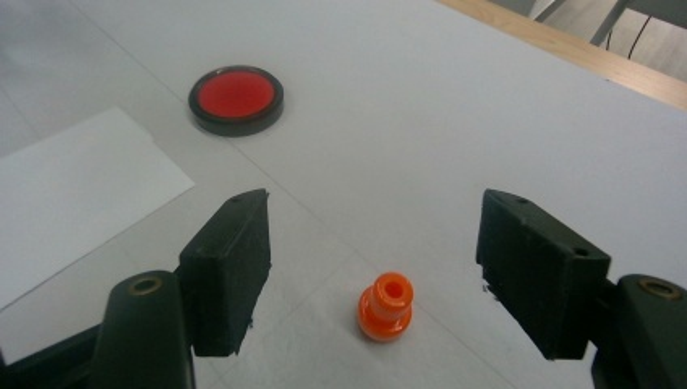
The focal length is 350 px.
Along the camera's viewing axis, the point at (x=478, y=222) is 21.7 centimetres out.
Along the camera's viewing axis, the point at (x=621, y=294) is 6.4 centimetres out.
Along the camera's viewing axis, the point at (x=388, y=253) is 20.1 centimetres out.
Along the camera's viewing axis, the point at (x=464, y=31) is 35.6 centimetres out.
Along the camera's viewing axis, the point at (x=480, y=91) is 29.7 centimetres out.
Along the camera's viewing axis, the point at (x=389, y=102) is 28.0 centimetres out.
